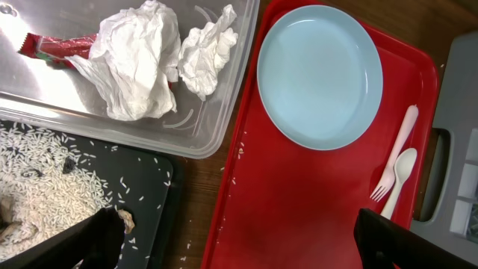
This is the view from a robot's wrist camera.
wrist cam up-down from the gripper's centerline to the small red snack wrapper @ (48, 48)	up 5 cm
L/R of the red serving tray @ (296, 190) w.r.t. gripper	right
the light blue round plate @ (321, 79) lateral side relative to the gripper	right
approach-axis distance from fingertips to the red serving tray @ (296, 190)	19 cm
the small red snack wrapper @ (48, 48) L-R distance from jaws	left 18 cm
